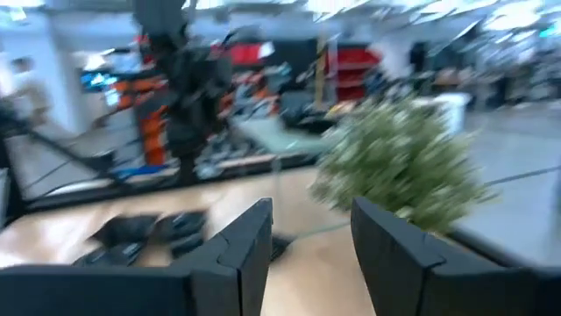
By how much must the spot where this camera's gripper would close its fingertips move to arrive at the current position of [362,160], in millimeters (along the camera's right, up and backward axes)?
(73, 18, -185)

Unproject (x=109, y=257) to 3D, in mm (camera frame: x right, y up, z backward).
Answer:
(-245, -139, -402)

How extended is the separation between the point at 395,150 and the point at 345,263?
19.3 centimetres

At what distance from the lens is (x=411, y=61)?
4714 mm

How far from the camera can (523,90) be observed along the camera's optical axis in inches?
182.13

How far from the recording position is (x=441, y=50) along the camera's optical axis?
4.66m

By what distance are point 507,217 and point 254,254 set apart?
2618 mm

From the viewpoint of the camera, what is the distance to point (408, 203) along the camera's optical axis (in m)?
0.29

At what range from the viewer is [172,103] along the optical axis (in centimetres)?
39.9

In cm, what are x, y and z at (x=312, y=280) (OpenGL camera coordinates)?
(4.0, -15.6, -36.9)

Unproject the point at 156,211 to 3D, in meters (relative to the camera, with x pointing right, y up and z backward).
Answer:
(-0.264, -0.111, -0.601)

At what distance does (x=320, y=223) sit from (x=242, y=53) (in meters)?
1.93

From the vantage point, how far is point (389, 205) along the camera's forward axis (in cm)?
28.9

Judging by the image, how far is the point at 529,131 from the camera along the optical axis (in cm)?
416.2

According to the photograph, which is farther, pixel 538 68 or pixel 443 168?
pixel 538 68

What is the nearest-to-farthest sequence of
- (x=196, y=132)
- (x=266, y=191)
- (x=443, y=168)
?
1. (x=443, y=168)
2. (x=196, y=132)
3. (x=266, y=191)

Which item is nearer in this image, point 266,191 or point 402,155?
point 402,155

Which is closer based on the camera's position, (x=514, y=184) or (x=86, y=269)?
(x=86, y=269)

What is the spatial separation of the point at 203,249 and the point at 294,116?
1.619ft

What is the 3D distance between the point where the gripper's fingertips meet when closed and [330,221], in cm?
42.5

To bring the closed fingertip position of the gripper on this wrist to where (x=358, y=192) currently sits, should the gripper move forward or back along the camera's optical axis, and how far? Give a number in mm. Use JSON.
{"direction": "forward", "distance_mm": 181}

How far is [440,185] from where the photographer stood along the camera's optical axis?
28.2cm

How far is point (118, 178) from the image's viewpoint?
679 mm

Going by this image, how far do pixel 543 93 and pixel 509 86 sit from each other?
54.7 cm

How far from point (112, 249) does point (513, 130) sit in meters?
5.42

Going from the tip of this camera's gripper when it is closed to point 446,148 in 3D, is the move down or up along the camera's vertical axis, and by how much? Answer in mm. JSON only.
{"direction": "up", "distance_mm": 29}

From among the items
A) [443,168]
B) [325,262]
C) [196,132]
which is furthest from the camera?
[196,132]
